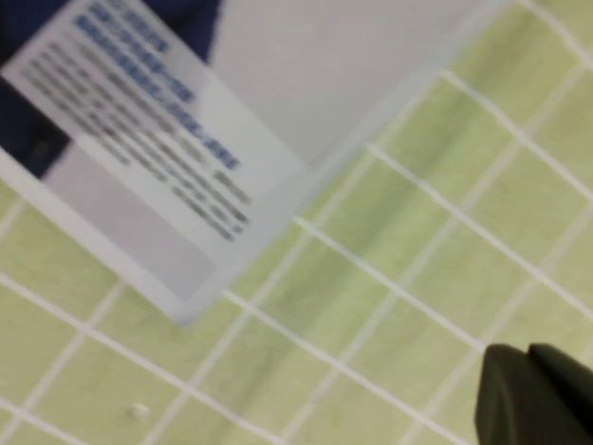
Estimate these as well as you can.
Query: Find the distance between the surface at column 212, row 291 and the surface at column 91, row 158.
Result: 69mm.
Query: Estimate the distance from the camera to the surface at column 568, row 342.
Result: 264mm.
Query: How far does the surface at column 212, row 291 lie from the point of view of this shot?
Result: 229mm.
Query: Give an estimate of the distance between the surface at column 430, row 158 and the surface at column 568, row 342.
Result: 110mm.
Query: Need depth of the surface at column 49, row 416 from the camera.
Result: 224mm.
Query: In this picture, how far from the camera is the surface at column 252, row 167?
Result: 226mm.
